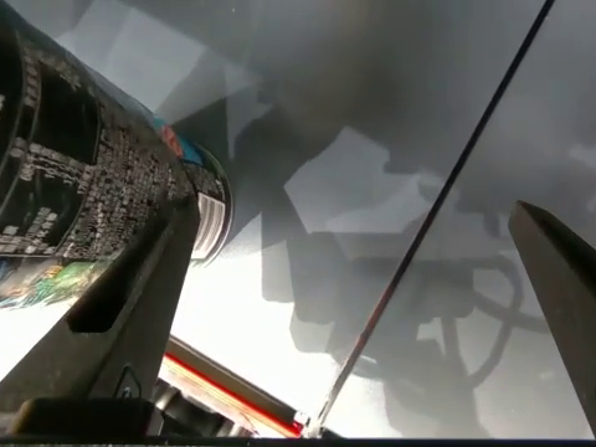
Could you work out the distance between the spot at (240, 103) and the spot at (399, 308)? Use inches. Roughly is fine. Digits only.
5
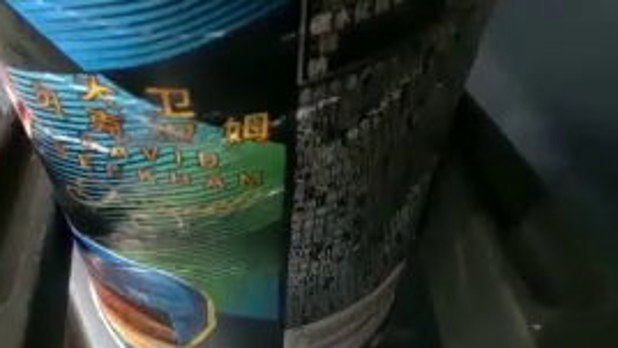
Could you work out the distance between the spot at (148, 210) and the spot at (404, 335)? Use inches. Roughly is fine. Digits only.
4
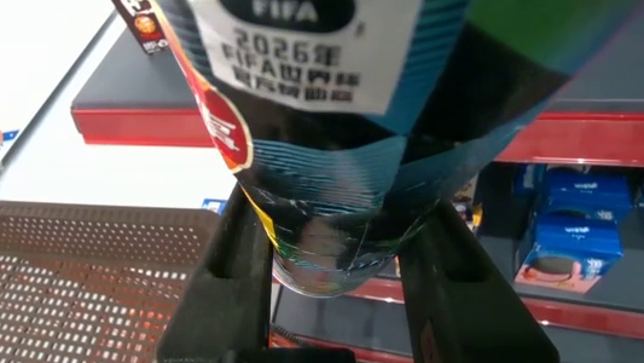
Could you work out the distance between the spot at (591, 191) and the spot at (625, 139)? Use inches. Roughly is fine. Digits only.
12
